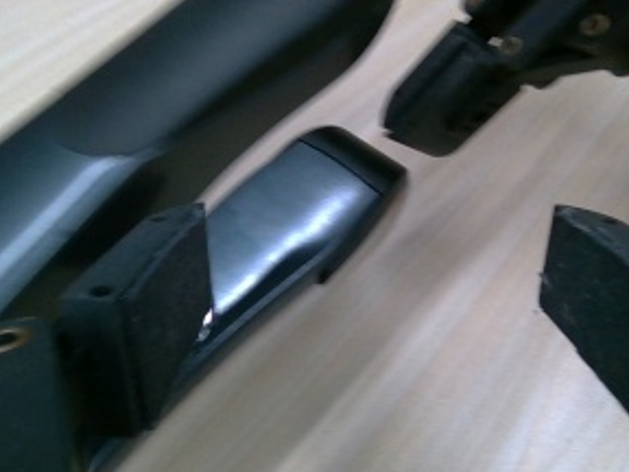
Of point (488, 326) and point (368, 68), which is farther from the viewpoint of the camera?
point (368, 68)

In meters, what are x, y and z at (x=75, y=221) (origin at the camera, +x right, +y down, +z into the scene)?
(-0.049, -0.003, 0.101)

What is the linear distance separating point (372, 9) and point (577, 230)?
0.258ft

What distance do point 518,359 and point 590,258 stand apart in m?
0.087

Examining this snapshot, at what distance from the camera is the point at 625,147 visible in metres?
0.210

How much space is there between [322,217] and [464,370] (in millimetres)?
73

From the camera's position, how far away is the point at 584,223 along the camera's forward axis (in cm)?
8.8

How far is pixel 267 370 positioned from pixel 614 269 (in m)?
0.114

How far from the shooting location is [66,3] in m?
0.282

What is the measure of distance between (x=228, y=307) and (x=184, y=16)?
8.7 cm

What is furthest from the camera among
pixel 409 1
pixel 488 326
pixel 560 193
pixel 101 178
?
pixel 409 1

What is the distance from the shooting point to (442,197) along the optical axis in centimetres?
19.7

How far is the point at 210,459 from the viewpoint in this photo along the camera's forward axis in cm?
14.7

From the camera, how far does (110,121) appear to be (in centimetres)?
10.6

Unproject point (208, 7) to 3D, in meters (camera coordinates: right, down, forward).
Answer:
(-0.025, -0.055, 0.115)

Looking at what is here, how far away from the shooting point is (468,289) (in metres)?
0.174

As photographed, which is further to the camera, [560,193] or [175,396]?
[560,193]

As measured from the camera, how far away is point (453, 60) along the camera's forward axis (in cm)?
14.0

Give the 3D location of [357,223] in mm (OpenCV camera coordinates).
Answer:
(16, -4, 175)

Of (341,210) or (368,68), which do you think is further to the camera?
(368,68)

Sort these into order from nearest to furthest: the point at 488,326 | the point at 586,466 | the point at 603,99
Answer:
the point at 586,466 < the point at 488,326 < the point at 603,99

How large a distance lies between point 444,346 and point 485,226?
55 millimetres

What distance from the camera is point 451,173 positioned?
8.05 inches
